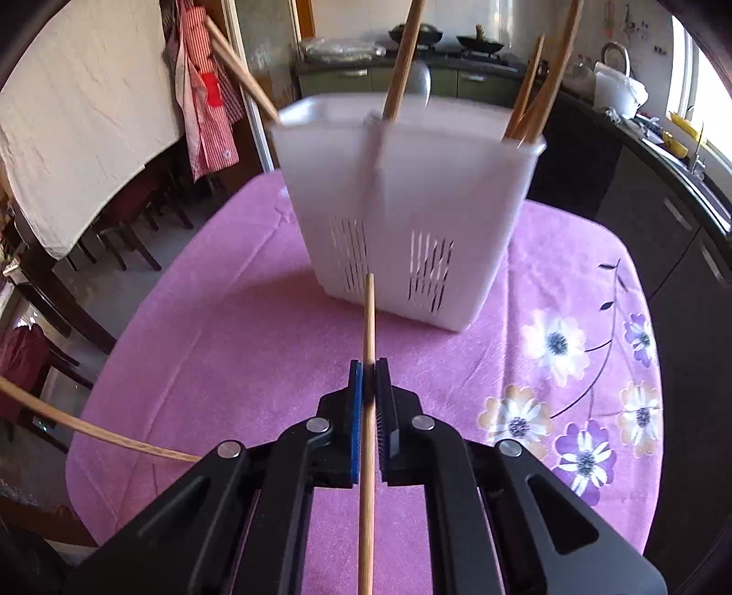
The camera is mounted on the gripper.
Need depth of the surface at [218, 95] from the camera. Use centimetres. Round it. 75 centimetres
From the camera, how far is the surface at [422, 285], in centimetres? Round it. 16 centimetres
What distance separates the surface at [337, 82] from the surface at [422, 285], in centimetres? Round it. 158 centimetres
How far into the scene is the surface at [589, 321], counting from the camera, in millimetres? 203 millimetres
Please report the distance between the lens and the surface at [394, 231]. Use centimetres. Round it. 13 centimetres
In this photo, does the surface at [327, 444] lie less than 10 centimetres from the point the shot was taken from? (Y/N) Y
